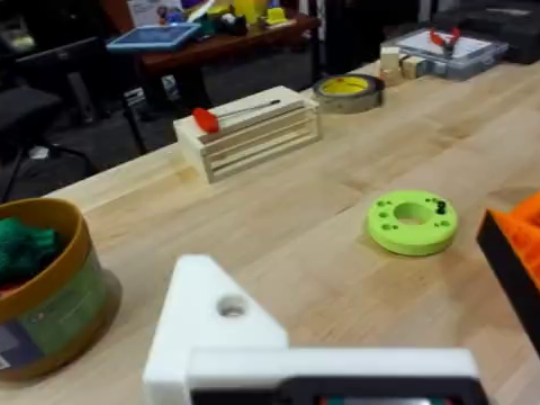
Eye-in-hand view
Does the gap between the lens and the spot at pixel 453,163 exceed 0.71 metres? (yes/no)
no

